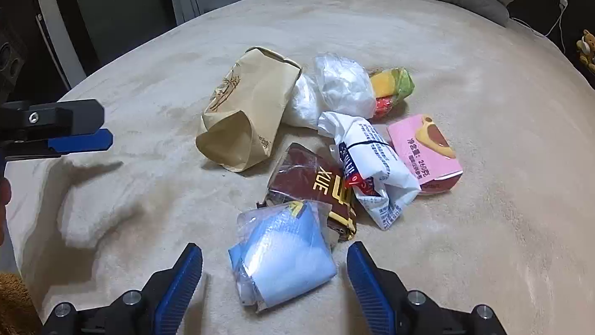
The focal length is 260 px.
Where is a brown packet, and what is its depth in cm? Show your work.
Location: (313, 186)
Opposite edges: (273, 170), (354, 207)
Apparent size = √((354 - 273)² + (207 - 170)²) = 89 px
Physical size ≈ 5.4 cm
Depth = focal length × physical size / apparent size = 260 × 5.4 / 89 = 15.8 cm
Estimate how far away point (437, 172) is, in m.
0.148
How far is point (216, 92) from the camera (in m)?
0.180
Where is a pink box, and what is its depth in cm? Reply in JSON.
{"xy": [426, 153], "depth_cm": 16.0}
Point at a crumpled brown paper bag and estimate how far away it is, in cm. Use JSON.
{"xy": [246, 111], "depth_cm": 17.1}
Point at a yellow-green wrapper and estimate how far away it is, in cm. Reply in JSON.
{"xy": [398, 84], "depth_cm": 19.1}
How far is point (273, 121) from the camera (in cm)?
17.6
